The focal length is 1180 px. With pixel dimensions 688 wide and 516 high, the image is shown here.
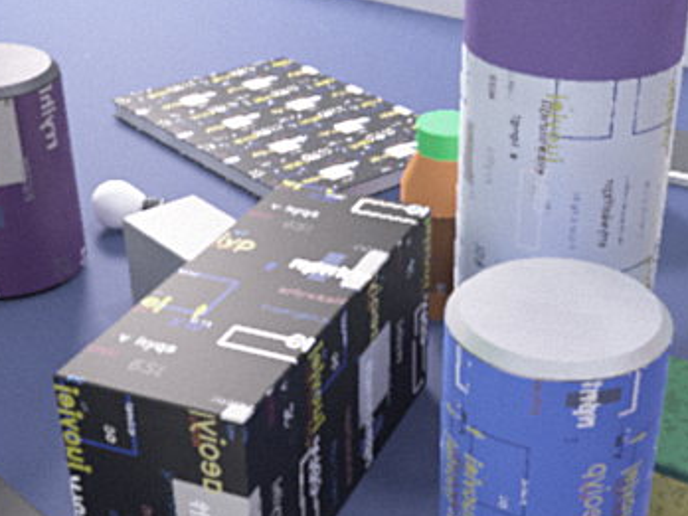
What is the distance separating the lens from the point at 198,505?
385 millimetres

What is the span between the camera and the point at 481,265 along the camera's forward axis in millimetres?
489

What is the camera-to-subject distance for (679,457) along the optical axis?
42.9 cm

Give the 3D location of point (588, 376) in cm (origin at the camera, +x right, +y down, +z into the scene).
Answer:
(7.3, 3.5, 34.7)

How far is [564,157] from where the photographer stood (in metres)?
0.446

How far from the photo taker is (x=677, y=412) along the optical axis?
45.4 centimetres

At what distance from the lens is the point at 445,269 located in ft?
1.866

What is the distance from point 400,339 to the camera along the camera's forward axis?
1.593ft

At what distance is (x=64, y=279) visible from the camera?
0.613 metres
